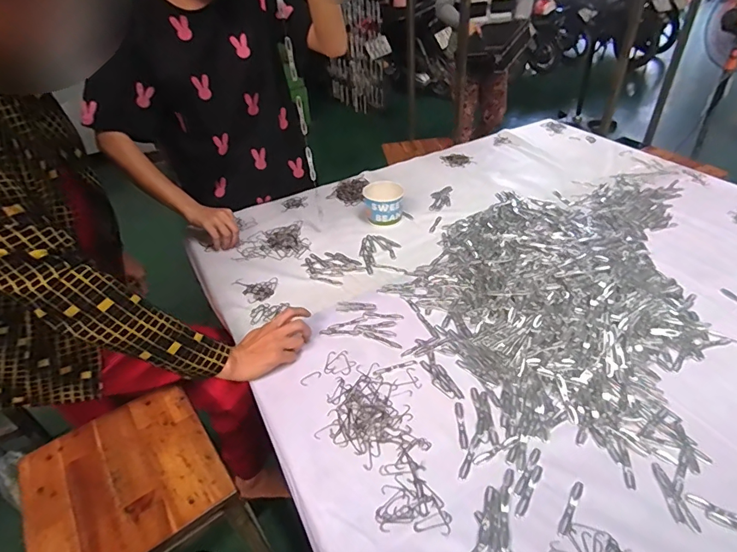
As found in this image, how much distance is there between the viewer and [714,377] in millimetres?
624

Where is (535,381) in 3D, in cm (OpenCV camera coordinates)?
(24.5, 15.5, 63.1)

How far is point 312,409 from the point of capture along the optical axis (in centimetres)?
63.2

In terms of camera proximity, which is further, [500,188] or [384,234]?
[500,188]

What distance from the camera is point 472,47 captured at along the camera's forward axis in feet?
7.31

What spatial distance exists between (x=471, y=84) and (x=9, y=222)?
2.35 metres

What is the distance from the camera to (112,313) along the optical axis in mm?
578

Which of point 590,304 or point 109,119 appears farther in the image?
point 109,119

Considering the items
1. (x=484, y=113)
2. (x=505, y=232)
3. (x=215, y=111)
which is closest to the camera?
(x=505, y=232)

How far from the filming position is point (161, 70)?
0.94m

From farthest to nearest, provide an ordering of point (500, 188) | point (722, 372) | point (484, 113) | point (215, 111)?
point (484, 113) > point (500, 188) > point (215, 111) > point (722, 372)

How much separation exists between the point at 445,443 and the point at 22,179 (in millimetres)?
670

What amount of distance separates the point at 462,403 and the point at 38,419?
1.16 meters

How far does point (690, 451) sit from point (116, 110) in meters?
1.18

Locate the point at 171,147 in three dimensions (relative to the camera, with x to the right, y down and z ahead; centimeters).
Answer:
(-46.0, -30.1, 103.3)

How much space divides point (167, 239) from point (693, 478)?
204.5 centimetres

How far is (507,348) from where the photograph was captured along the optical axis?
0.68 m

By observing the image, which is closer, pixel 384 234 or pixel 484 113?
pixel 384 234

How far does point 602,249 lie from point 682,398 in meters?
0.29

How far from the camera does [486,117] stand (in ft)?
8.39

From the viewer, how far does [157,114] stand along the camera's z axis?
989 mm

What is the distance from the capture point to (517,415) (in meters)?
0.60

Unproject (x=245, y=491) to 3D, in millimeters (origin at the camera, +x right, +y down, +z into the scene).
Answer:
(-291, 514, 1064)
